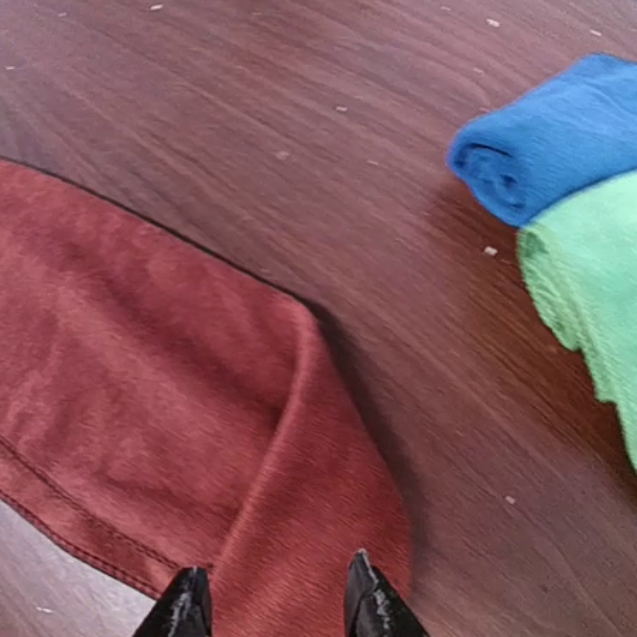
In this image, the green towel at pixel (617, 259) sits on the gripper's right.
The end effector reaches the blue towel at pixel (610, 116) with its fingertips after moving 0.15 meters to the right, 0.11 meters up and 0.12 meters forward.
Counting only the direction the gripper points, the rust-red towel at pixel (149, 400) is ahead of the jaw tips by 0.11 meters.
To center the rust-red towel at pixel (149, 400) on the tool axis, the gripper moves 0.06 meters to the left and 0.02 meters down.
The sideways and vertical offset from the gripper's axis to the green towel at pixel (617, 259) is 0.12 meters to the right and 0.05 meters up.
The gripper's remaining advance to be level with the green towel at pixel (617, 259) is 0.08 meters.
